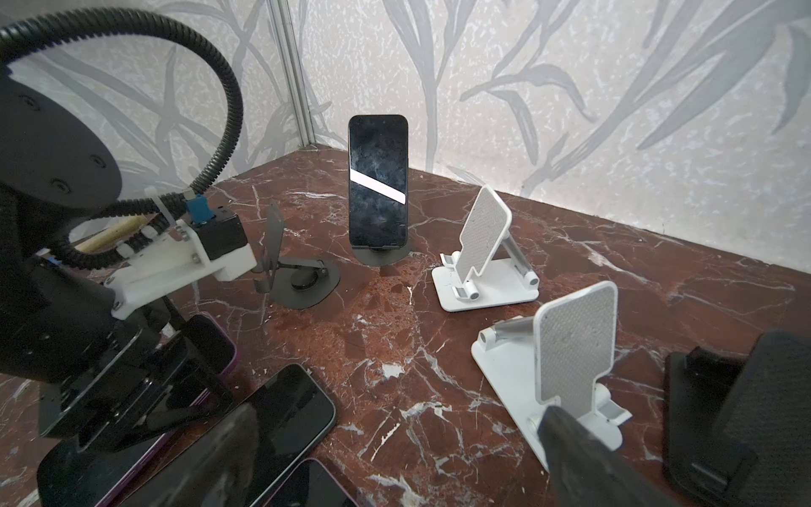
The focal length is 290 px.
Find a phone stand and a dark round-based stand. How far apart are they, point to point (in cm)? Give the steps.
Phone stand: at (469, 270), depth ≈ 30.0 cm
Dark round-based stand: at (376, 257), depth ≈ 38.6 cm
Offset in the image plane ≈ 10.4 cm
Depth offset = 38.6 - 30.0 = 8.6 cm
Total distance = √(offset in the image plane² + depth offset²) = √(10.4² + 8.6²) = 13.5 cm
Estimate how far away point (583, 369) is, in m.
0.190
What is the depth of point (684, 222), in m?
0.403
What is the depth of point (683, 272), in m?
0.338
